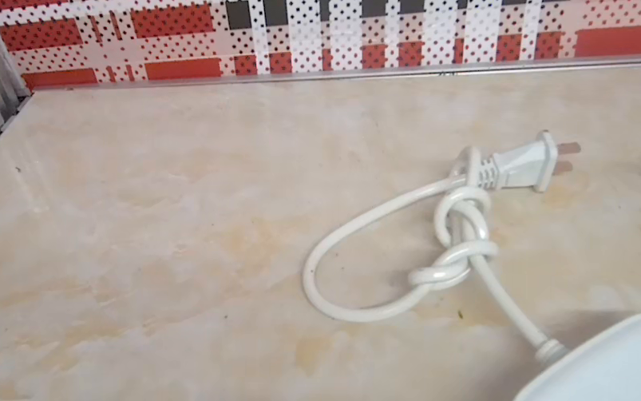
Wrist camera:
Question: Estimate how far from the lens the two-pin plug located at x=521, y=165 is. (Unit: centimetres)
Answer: 29.5 cm.

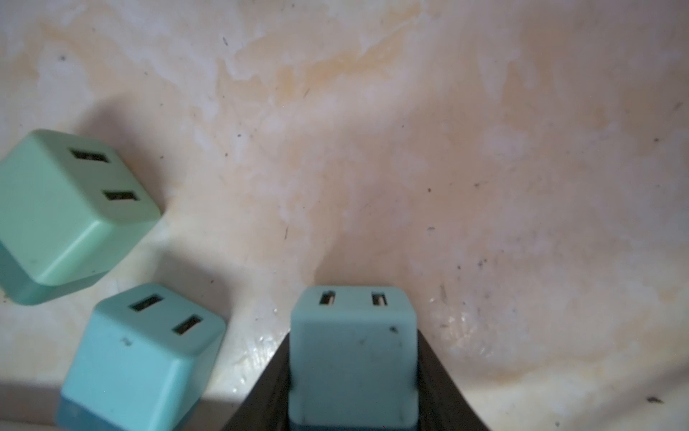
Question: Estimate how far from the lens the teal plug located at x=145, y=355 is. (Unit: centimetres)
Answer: 8.2 cm.

